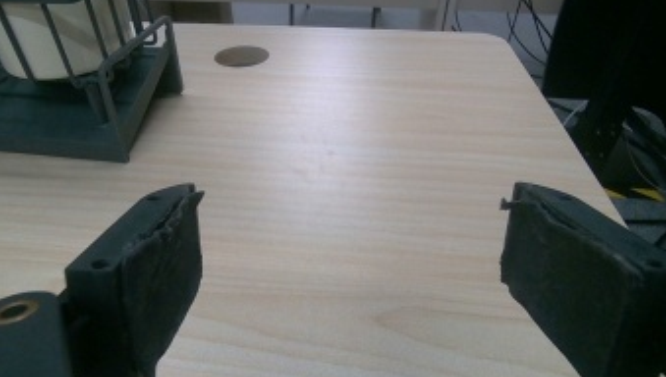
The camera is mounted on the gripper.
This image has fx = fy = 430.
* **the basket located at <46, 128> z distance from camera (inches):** 10.1
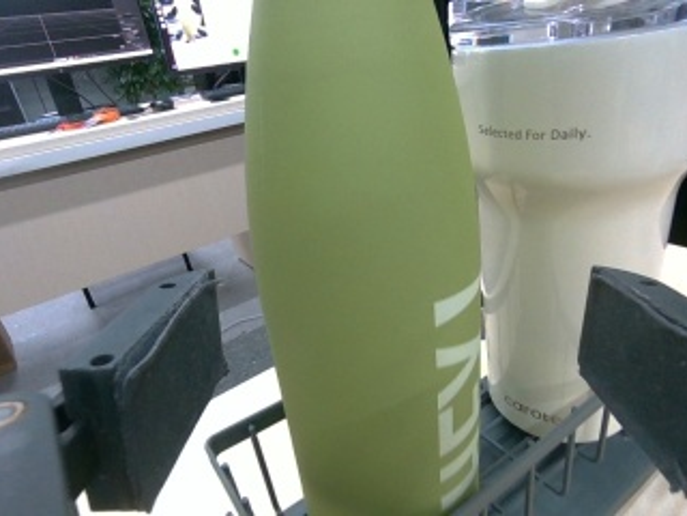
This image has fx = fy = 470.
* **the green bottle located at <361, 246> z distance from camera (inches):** 4.4
